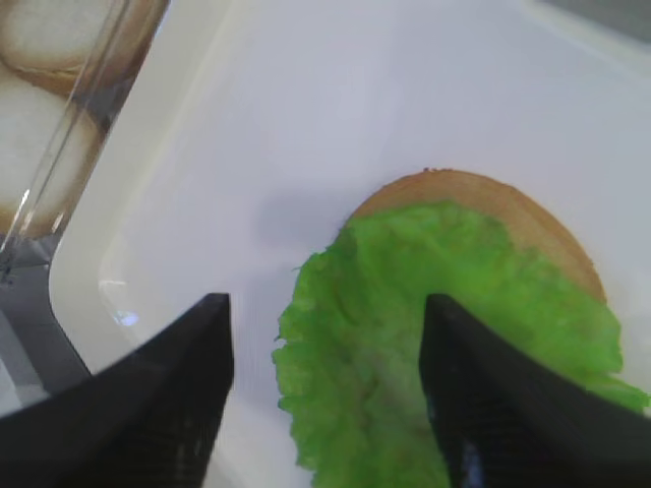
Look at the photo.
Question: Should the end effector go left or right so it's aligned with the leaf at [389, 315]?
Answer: right

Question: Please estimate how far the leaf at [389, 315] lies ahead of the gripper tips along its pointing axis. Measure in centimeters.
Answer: 4.3 centimeters

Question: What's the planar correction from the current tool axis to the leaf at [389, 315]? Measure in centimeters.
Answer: 2.2 centimeters to the right, 2.2 centimeters down

